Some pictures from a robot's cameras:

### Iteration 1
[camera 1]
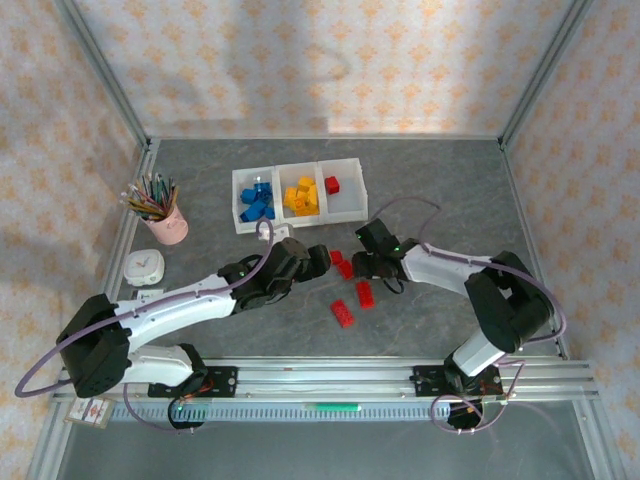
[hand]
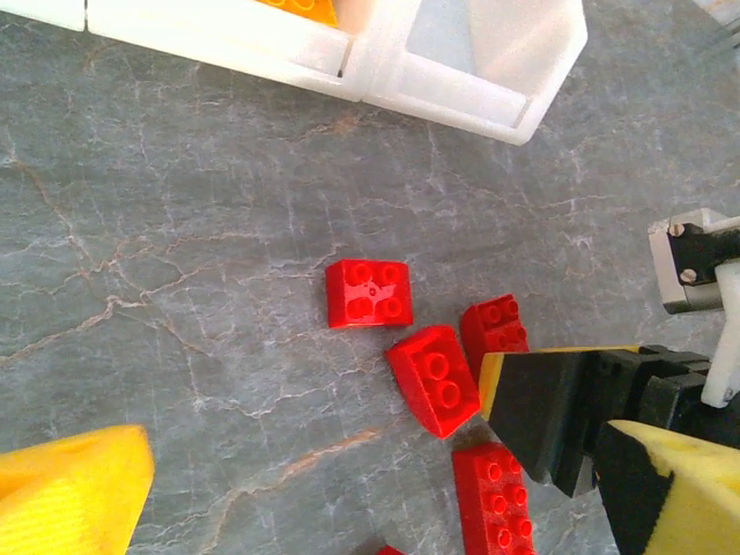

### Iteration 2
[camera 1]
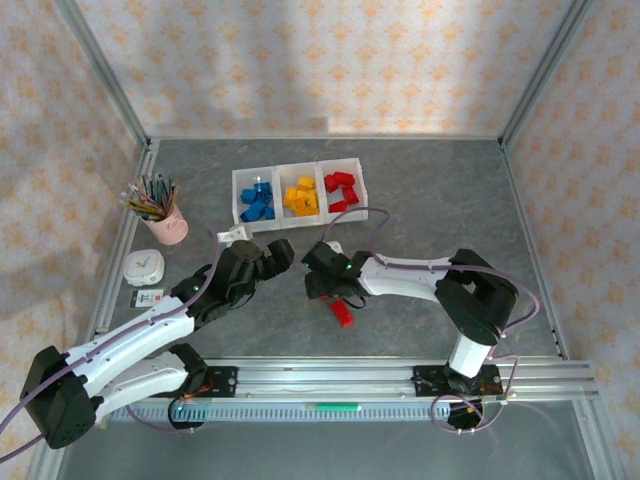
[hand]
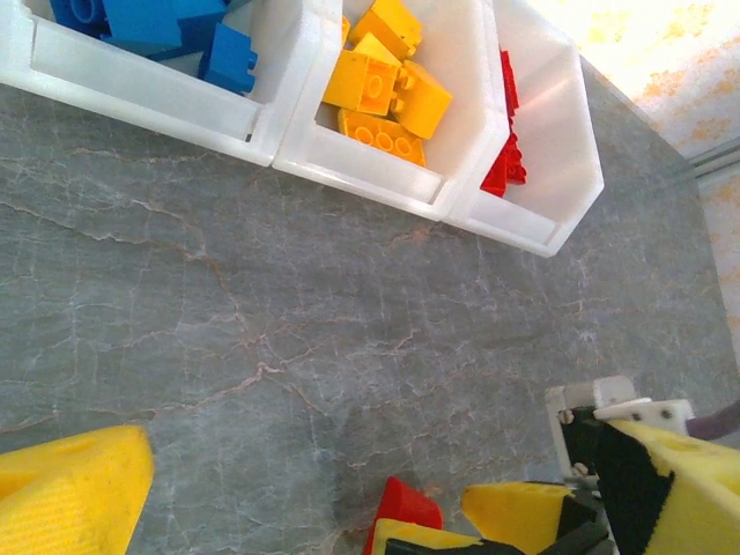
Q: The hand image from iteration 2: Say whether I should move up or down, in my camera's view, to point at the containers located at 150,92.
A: Up.
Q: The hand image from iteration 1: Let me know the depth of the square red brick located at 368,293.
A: Approximately 22.0cm.
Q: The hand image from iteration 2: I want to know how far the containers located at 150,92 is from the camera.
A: Approximately 19.9cm.
